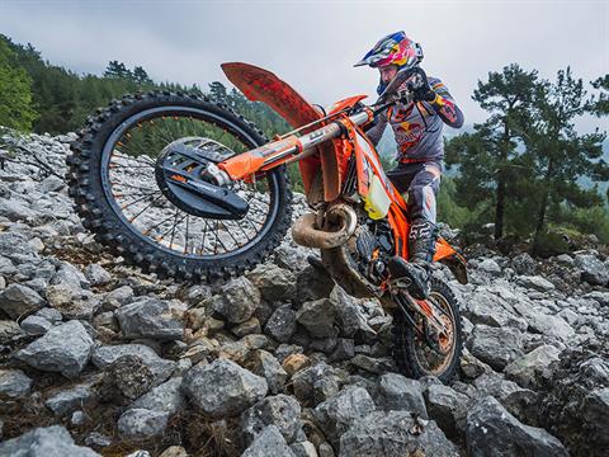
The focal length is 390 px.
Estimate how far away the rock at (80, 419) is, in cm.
208.6
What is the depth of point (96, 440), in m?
1.961
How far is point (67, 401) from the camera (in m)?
2.146
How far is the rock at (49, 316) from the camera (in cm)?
284.8
